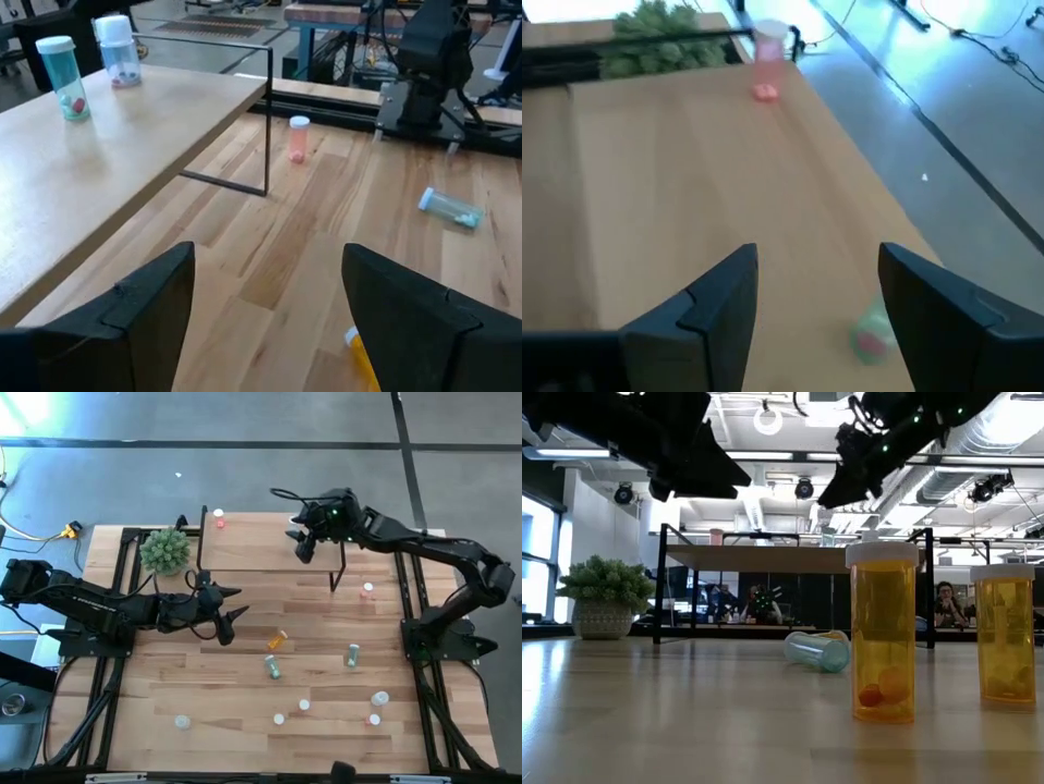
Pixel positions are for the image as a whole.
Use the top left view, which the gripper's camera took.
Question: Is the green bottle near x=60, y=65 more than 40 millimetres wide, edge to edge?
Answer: nope

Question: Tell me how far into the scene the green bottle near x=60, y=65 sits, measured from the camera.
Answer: roughly 279 millimetres

